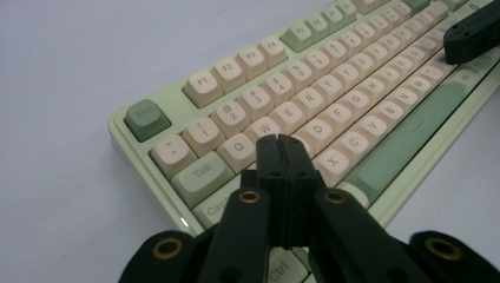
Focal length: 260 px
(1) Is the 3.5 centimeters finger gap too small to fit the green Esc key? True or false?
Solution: False.
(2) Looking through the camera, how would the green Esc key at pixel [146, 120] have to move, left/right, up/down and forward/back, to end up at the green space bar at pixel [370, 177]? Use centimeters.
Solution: Right 11.7 centimeters / down 3.0 centimeters / back 0.1 centimeters.
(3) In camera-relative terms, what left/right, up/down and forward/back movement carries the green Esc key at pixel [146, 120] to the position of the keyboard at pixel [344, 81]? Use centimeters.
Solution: Right 11.7 centimeters / up 2.9 centimeters / forward 3.6 centimeters.
